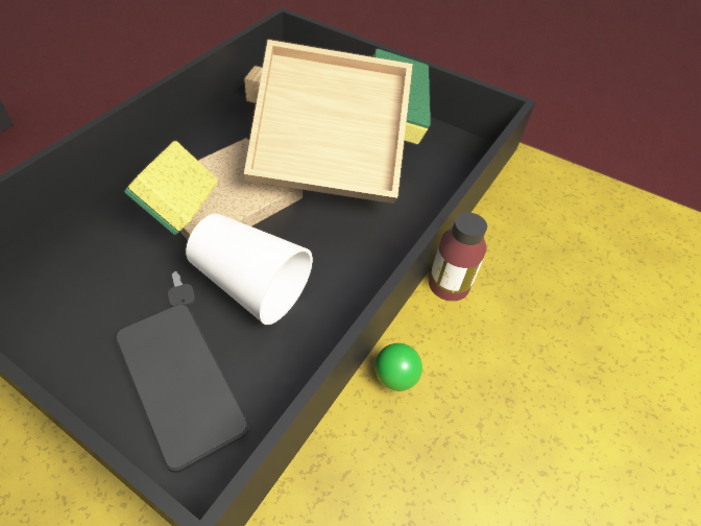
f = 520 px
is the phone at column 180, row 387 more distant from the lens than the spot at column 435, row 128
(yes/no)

No

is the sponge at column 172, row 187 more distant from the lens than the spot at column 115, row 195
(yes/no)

No

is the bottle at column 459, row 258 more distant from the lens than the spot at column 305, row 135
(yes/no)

No

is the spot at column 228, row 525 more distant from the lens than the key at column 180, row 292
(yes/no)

No

